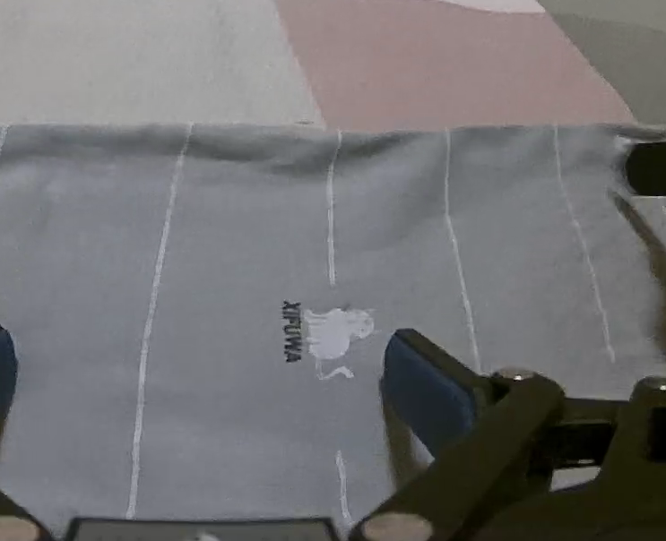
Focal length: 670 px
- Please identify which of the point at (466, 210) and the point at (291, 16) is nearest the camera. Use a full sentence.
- In this photo, of the point at (466, 210) and the point at (291, 16), the one closer to the camera is the point at (466, 210).
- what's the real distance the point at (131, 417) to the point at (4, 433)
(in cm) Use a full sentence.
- In the real scene, the point at (131, 417) and the point at (4, 433) are separated by 3 cm, point to point.
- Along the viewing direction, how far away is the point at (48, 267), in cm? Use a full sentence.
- By my estimate, the point at (48, 267) is 16 cm from the camera.
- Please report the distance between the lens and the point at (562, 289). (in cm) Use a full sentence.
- The point at (562, 289) has a depth from the camera of 21 cm.
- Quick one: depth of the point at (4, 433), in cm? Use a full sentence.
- The distance from the camera to the point at (4, 433) is 13 cm.
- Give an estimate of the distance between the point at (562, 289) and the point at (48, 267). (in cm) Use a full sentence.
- The 3D distance between the point at (562, 289) and the point at (48, 267) comes to 15 cm.
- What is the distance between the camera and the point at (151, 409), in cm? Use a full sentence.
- From the lens, the point at (151, 409) is about 15 cm away.
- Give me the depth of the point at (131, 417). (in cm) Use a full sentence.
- Looking through the camera, the point at (131, 417) is about 15 cm away.
